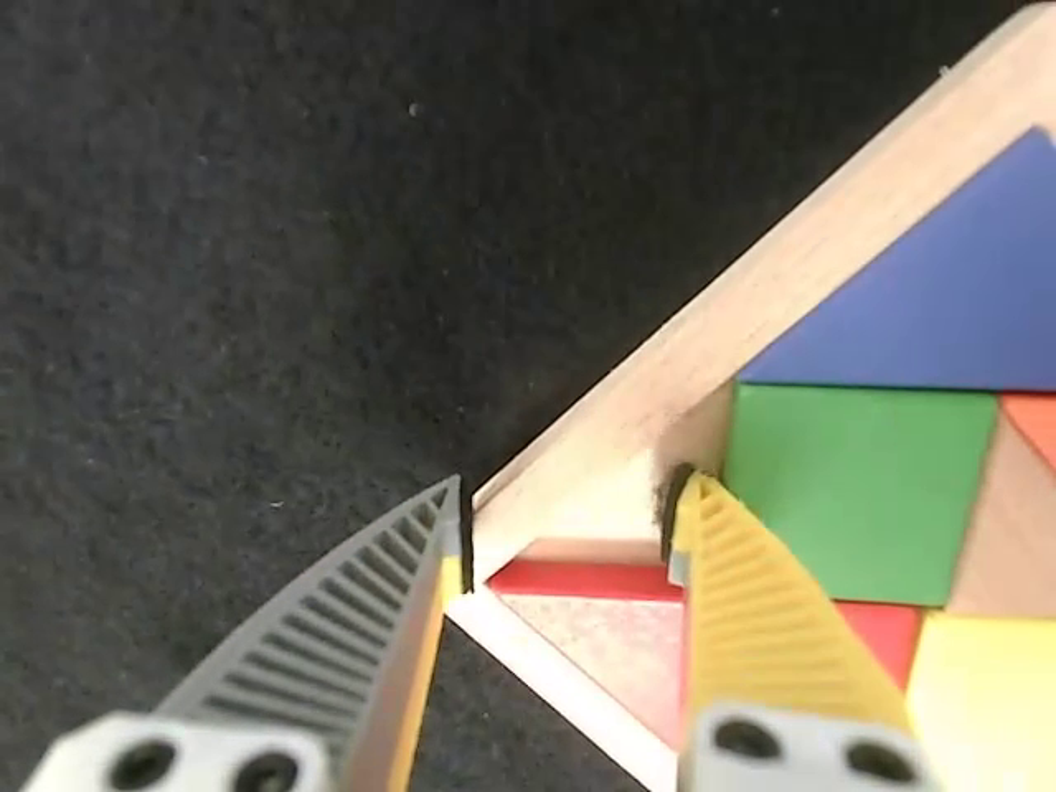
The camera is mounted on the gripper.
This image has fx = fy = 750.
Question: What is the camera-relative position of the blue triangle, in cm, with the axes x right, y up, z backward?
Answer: (6.1, 1.1, -10.5)

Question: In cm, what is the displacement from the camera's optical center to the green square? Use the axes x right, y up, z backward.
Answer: (5.4, -1.4, -11.5)

